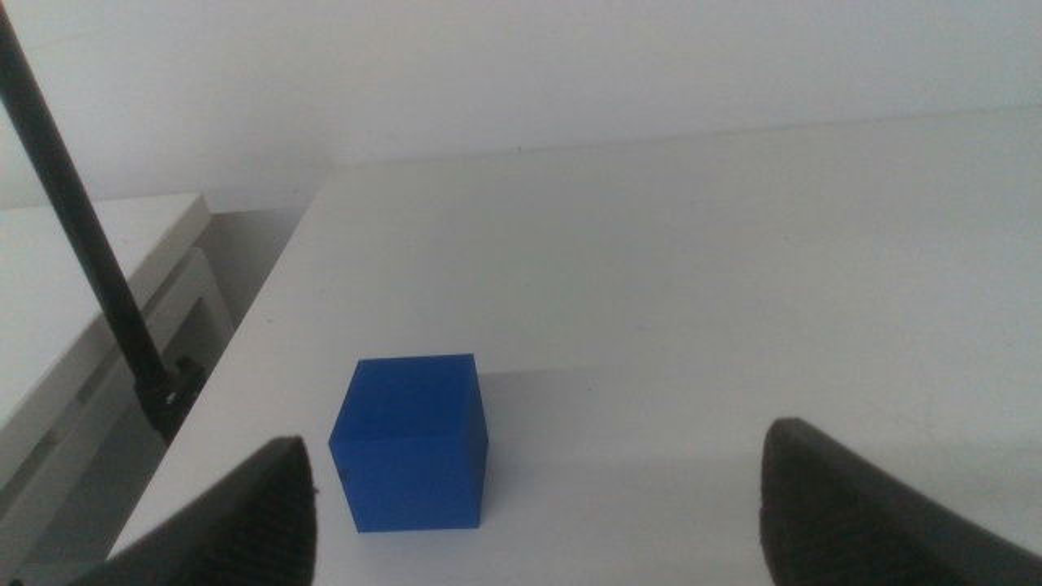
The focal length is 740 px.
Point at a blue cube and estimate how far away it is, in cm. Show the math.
Pixel: (411, 433)
Endpoints: (405, 358), (412, 528)
Size in pixels = √((412 - 405)² + (528 - 358)²) = 170 px
True size ≈ 6.3 cm
Distance = focal length × true size / size in pixels = 740 × 6.3 / 170 = 27.4 cm
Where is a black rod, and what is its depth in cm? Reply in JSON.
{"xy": [20, 90], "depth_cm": 36.0}
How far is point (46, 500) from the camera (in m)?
0.380
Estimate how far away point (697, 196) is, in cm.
50.7
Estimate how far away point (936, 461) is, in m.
0.289
